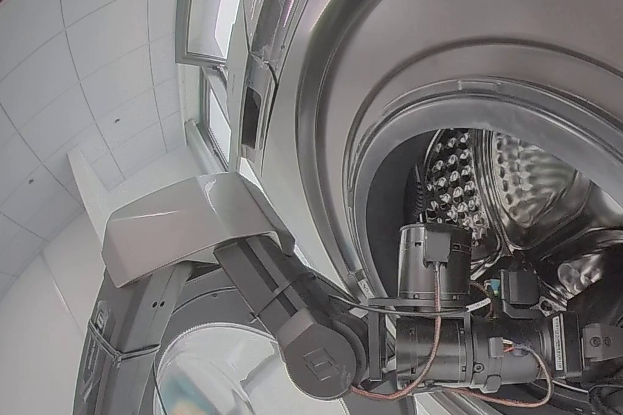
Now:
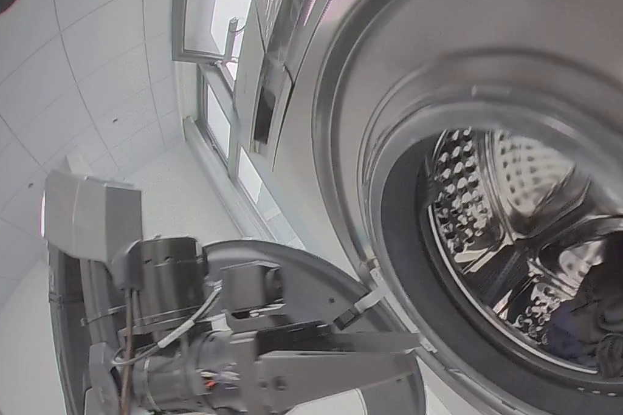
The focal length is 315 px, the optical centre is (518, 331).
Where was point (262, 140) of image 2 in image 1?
[250, 143]
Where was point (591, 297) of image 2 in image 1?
[594, 314]
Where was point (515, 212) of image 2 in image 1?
[512, 223]
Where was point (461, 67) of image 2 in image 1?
[448, 57]
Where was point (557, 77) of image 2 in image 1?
[556, 64]
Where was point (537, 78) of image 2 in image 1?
[533, 66]
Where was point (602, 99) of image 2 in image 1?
[609, 90]
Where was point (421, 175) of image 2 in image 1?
[410, 181]
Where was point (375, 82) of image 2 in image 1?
[358, 78]
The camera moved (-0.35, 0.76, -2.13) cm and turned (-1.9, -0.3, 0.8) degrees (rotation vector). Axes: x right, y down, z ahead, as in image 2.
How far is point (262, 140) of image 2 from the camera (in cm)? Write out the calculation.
Same point in image 1: (250, 143)
Lens distortion: too large to triangulate
Depth ≈ 27.5 cm
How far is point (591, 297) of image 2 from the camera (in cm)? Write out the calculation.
Same point in image 1: (594, 314)
Lens distortion: small
With the camera's turn undone = (594, 314) rotated by (1.9, 0.3, -0.8) degrees = (596, 302)
Shift in x = 596 − 591 = 5 px, too small to triangulate
Depth ≈ 42.3 cm
